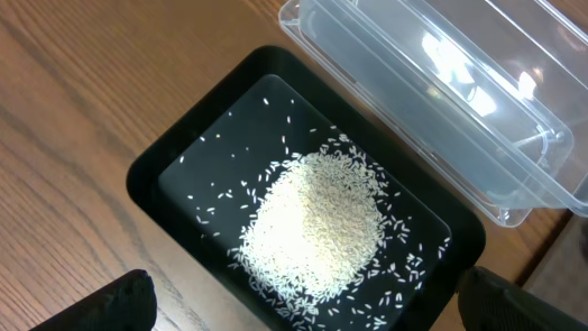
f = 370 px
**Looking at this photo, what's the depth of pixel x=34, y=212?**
32.1 cm

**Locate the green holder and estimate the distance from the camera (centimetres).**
This image doesn't seem to have a green holder in it.

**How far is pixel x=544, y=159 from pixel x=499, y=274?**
13.1 cm

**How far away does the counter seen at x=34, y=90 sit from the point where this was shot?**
34.4 cm

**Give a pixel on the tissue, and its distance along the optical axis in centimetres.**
I can't find the tissue in this picture.

